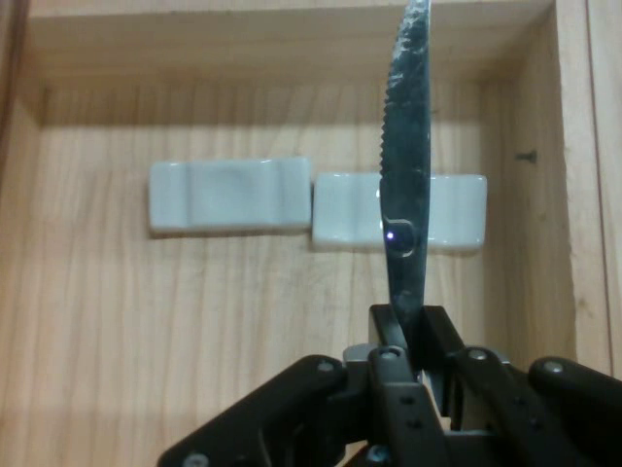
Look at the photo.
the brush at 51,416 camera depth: Not in view.
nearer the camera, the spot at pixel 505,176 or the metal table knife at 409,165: The metal table knife at 409,165.
